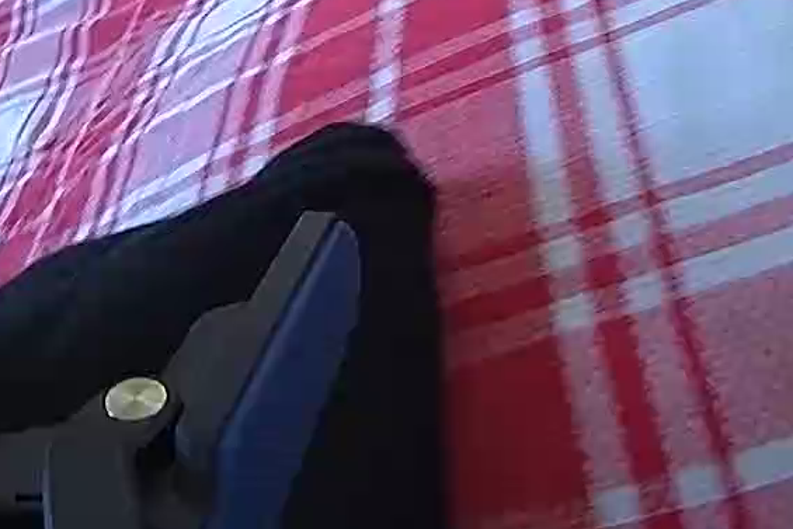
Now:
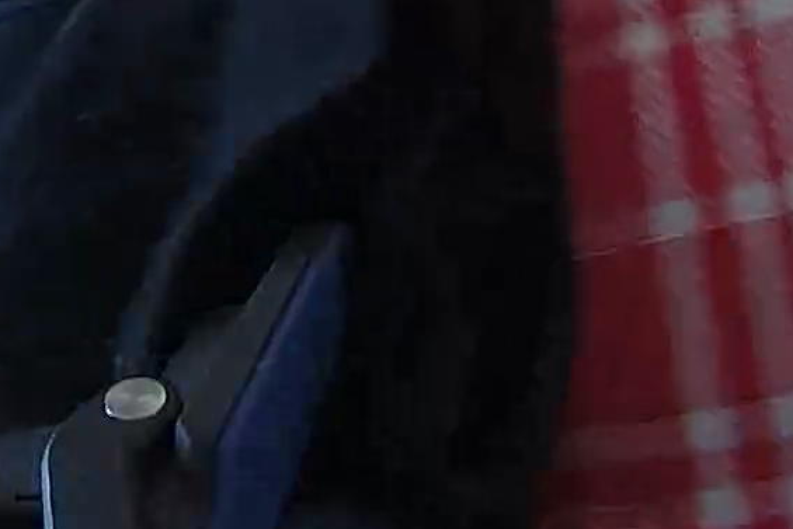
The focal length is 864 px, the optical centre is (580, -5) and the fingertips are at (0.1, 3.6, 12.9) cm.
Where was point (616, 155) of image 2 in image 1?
[554, 441]
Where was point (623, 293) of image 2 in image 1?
out of view
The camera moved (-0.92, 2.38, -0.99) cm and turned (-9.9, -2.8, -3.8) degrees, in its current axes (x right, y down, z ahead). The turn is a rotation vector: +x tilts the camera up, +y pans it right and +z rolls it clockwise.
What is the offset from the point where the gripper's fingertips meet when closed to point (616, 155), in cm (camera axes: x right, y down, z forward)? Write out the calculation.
In image 1: (554, 441)
Lens distortion: too large to triangulate
Depth by eye ≈ 16.1 cm
Right of the camera = (x - centre x) × depth / focal length = (616 - 580) × 16.1 / 864 = 0.7 cm
Down from the camera = (y - centre y) × depth / focal length = (155 - (-5)) × 16.1 / 864 = 3.0 cm
From the fingertips = (right, down, depth) - fingertips = (0.7, 3.0, 16.1) - (0.1, 3.6, 12.9) = (0.6, -0.6, 3.2) cm
Is that point where the fingertips would close? no
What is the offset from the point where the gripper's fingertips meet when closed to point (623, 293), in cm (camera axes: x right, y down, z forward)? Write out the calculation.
In image 1: out of view, so can't triangulate
Depth by eye ≈ 14.6 cm
Right of the camera ≈ 0.8 cm
Down from the camera ≈ 5.3 cm
From the fingertips = (right, down, depth) - fingertips = (0.8, 5.3, 14.6) - (0.1, 3.6, 12.9) = (0.7, 1.7, 1.7) cm
Is that point where the fingertips would close? no
